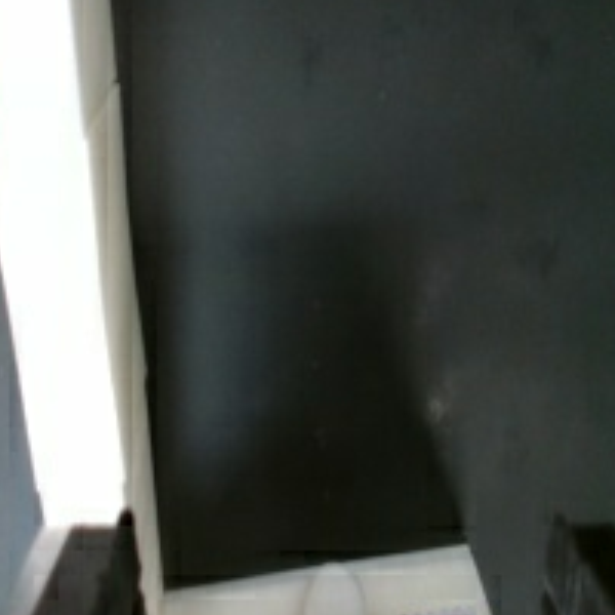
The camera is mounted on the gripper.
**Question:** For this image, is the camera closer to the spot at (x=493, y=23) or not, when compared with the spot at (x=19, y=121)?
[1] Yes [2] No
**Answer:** 2

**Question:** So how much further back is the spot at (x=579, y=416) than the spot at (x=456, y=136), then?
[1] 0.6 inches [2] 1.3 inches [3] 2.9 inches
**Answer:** 2

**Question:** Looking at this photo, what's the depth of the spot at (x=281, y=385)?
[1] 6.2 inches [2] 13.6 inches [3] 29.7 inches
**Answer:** 1

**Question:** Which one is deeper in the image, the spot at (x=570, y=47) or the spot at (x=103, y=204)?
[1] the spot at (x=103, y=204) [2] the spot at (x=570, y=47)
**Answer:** 2

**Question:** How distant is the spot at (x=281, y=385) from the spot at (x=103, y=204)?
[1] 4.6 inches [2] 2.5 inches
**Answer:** 2

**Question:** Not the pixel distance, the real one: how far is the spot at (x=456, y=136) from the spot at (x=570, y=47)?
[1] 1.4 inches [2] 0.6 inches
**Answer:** 1

